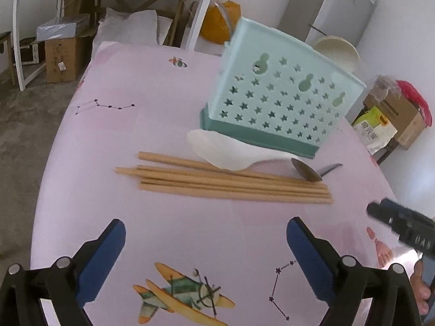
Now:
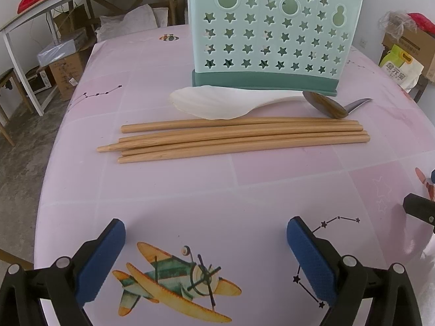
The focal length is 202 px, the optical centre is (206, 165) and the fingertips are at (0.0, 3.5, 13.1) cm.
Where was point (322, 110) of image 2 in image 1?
[302, 173]
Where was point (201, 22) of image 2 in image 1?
[231, 79]
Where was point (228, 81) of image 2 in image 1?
[232, 131]
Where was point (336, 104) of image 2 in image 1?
[314, 172]
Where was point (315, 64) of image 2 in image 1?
[305, 133]
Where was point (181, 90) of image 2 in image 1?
[194, 131]
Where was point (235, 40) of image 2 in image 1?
[251, 101]
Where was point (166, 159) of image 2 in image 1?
[180, 194]
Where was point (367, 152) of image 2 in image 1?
[330, 212]
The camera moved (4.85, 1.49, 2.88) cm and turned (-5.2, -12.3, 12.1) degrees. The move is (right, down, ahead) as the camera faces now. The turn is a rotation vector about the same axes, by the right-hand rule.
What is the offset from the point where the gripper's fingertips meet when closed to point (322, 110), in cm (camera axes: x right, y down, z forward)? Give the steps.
Same point in image 1: (302, 173)
Lens distortion: too large to triangulate
Estimated depth ~ 17.3 cm
Right of the camera ~ 11.6 cm
Down from the camera ~ -5.6 cm
From the fingertips = (right, down, depth) - fingertips = (11.6, -5.6, 17.3) - (0.0, 3.5, 13.1) = (11.6, -9.1, 4.2) cm
Between the fingers? no
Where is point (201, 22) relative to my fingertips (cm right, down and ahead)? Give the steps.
Same point in image 1: (231, 79)
Lens distortion: large, but it mostly cancels out here
Corrected for the turn = (231, 79) rotated by (5.2, 12.3, -12.1) degrees = (256, 44)
Parallax in x = 256 - 201 = 55 px
Pixels from centre = 256 - 206 = 50 px
Depth = (focal length * move right - pixels from centre * move ahead) / parallax = (202 * 4.85 - 50 * 2.88) / 55 = (979.7 - 144) / 55 = 835.7 / 55 = 15.2 cm
Right of the camera ~ -0.4 cm
Down from the camera ~ -13.2 cm
From the fingertips = (right, down, depth) - fingertips = (-0.4, -13.2, 15.2) - (0.0, 3.5, 13.1) = (-0.4, -16.7, 2.1) cm
Between the fingers? no
